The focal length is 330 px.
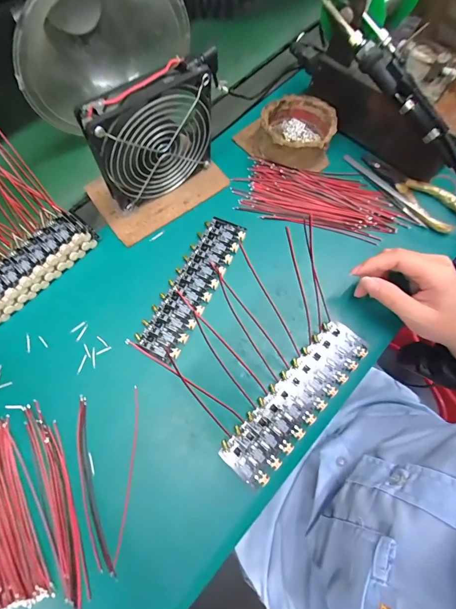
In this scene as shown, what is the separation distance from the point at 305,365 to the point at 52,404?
0.236 meters

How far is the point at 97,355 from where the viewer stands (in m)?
0.311

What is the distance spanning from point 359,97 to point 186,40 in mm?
199

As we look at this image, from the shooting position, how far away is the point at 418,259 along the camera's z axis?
0.286 m

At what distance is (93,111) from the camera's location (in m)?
0.255

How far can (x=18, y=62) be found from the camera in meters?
0.264

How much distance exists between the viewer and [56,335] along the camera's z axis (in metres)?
0.317

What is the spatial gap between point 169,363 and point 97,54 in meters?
0.367

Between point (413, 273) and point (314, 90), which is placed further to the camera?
point (314, 90)

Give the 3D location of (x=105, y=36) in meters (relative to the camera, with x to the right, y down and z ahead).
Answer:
(-0.142, -0.309, 0.355)

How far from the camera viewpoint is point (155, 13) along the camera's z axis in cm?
30.3

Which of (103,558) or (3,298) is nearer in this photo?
(103,558)

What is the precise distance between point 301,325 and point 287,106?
10.67 inches

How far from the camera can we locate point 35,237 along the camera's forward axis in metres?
0.322

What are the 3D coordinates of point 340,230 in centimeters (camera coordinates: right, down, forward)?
(12.6, -8.5, 36.7)

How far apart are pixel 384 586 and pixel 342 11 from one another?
47.5cm

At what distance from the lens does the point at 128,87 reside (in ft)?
0.846

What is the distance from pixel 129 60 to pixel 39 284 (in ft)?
0.917

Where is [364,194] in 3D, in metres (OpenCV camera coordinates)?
(0.159, -0.130, 0.382)

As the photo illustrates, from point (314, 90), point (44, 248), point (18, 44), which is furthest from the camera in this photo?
point (314, 90)

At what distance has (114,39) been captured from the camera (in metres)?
0.353

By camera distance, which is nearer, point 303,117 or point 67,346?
point 67,346

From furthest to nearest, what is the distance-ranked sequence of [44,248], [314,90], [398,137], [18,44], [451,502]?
1. [314,90]
2. [398,137]
3. [44,248]
4. [18,44]
5. [451,502]
